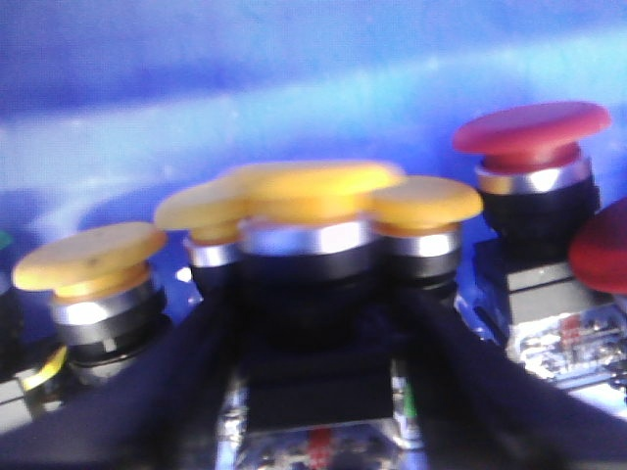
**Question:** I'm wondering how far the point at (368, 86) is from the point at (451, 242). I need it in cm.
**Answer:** 5.6

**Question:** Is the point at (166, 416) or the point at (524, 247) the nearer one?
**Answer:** point at (166, 416)

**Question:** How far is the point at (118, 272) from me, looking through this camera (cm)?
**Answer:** 12.5

